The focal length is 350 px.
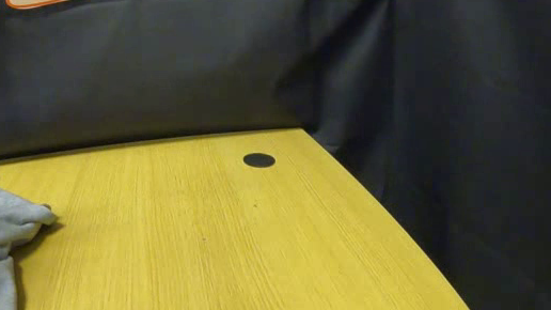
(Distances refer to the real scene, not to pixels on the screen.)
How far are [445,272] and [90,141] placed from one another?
2.629ft

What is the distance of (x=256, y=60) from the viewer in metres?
0.623

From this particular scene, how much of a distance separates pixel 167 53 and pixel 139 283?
44.4 cm

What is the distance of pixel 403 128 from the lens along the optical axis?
28.27 inches

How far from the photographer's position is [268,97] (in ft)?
2.173

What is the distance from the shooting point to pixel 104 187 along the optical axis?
469 millimetres

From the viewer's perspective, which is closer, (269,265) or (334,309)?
(334,309)

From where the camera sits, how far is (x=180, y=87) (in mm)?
597

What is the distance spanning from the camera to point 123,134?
1.964ft

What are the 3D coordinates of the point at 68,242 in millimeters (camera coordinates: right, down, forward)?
(-246, 116, 344)

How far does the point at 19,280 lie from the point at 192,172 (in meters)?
0.317

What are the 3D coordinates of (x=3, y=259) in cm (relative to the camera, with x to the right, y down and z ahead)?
(-29.5, 12.5, 27.3)

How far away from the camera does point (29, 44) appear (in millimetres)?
464

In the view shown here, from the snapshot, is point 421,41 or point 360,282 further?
point 421,41

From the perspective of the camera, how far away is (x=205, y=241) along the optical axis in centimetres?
37.5

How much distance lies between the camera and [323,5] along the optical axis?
0.628 meters

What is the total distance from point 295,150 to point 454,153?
1.059 ft

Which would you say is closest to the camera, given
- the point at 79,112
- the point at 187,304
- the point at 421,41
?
the point at 187,304

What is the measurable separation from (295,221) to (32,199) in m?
0.395

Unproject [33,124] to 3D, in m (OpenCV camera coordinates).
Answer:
(-0.441, -0.083, 0.524)

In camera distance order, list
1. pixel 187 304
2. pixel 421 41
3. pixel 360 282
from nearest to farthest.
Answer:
1. pixel 187 304
2. pixel 360 282
3. pixel 421 41

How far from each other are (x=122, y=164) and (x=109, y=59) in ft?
0.709

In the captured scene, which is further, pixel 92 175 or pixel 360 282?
pixel 92 175
